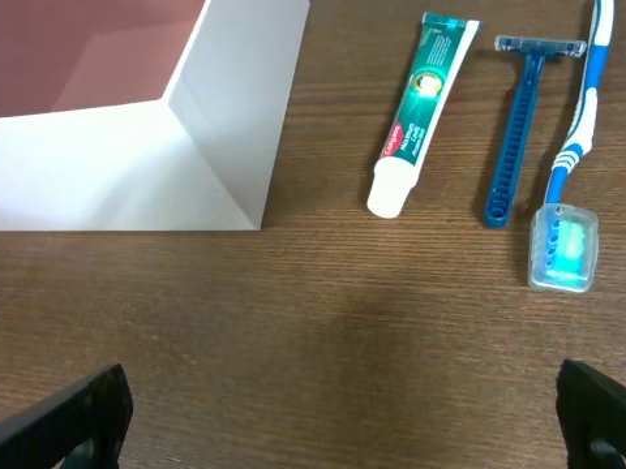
Q1. In a pixel editor, which arrow, left or right, would you hold to drag a marker placed on the toothpaste tube at (423, 112) over to the toothbrush at (571, 143)?
A1. Right.

Q2. Would shifting the toothpaste tube at (423, 112) to the left, in the camera's view, reduce its clearance from the toothbrush at (571, 143)?
A2. No.

